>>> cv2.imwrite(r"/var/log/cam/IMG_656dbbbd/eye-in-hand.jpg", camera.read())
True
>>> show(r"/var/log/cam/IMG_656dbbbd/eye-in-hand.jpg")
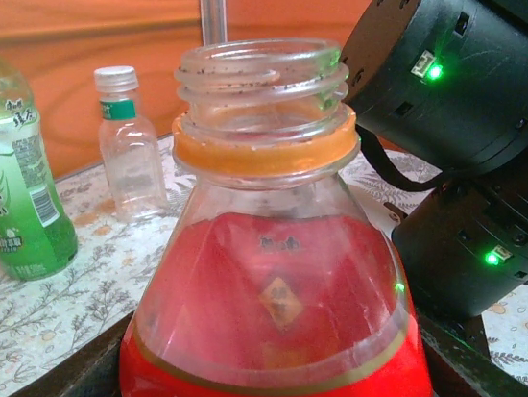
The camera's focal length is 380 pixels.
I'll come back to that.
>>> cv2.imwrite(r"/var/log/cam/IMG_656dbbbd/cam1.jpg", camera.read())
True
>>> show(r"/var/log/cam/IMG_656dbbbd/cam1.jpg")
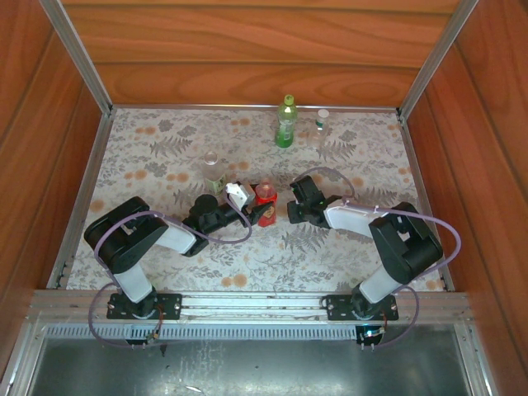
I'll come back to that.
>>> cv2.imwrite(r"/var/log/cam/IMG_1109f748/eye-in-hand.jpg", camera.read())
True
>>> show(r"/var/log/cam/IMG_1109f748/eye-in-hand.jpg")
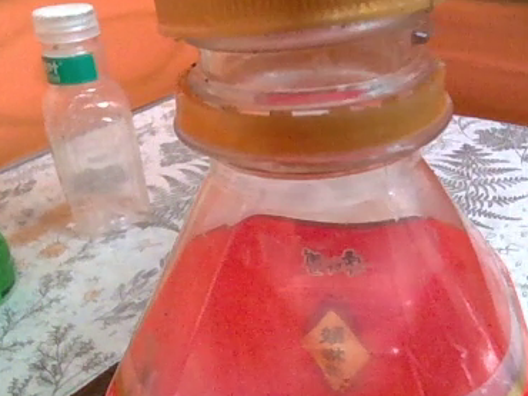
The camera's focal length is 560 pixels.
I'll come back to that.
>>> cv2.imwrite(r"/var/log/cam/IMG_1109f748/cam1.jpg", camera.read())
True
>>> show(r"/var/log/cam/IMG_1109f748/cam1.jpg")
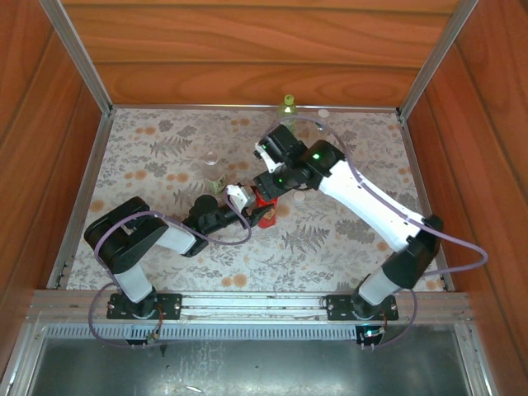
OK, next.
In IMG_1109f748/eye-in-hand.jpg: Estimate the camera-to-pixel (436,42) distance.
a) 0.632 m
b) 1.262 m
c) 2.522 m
a) 0.632 m
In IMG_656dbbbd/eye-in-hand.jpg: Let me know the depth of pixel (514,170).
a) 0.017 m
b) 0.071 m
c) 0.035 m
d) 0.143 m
d) 0.143 m
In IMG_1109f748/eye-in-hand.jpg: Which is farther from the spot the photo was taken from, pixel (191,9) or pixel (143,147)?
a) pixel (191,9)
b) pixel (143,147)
b) pixel (143,147)
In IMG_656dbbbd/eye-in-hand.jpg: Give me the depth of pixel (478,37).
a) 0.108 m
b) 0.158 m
a) 0.108 m
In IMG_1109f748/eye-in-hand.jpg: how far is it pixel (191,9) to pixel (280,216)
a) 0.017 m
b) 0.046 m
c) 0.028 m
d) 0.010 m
c) 0.028 m
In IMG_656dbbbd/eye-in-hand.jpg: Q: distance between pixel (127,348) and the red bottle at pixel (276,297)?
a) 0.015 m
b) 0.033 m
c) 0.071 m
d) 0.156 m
b) 0.033 m
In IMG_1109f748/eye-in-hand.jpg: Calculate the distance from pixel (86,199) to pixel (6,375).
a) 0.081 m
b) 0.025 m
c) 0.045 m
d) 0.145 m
d) 0.145 m
